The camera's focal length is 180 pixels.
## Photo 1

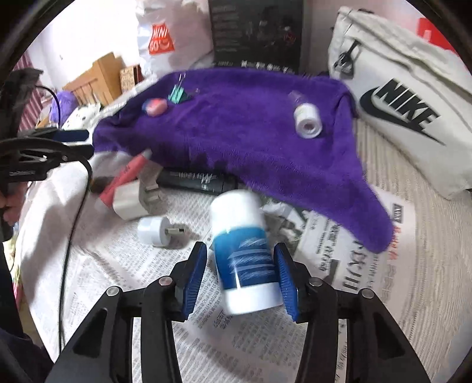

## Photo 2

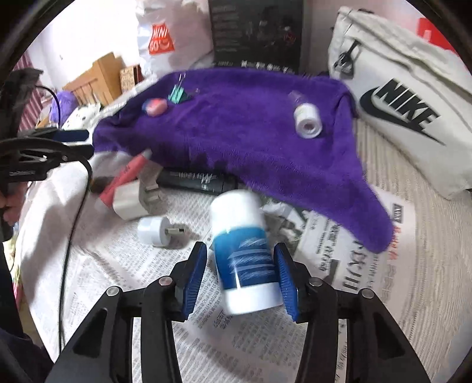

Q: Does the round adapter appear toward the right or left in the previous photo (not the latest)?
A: Left
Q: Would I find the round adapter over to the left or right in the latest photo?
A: Left
